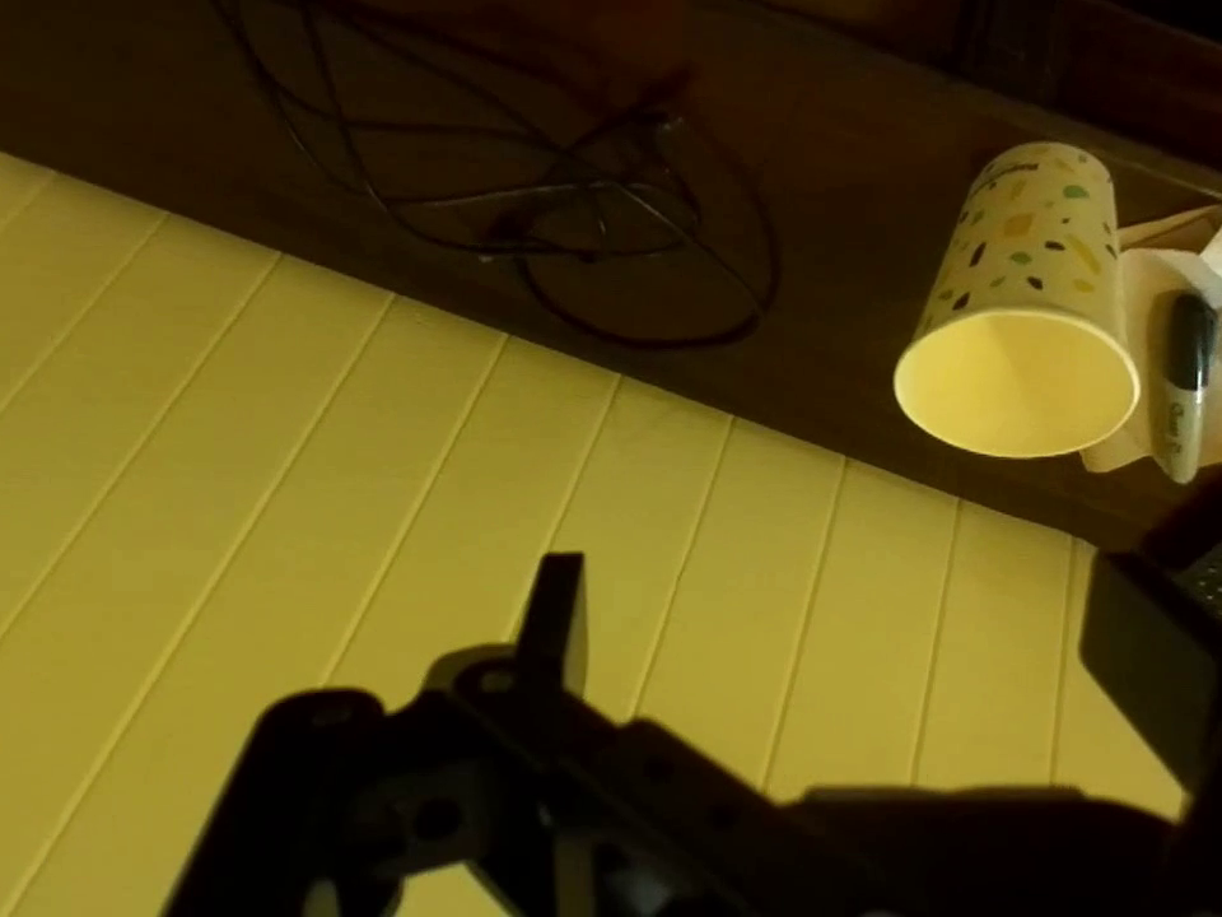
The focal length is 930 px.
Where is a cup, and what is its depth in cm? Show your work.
Location: (1015, 373)
Opposite edges: (988, 453), (1105, 168)
Size in pixels = sqrt((1105 - 988)^2 + (453 - 168)^2) = 308 px
True size: about 12.5 cm
Depth = focal length * true size / size in pixels = 930 * 12.5 / 308 = 37.7 cm
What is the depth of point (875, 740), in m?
0.545
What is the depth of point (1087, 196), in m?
0.367
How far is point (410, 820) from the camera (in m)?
0.112
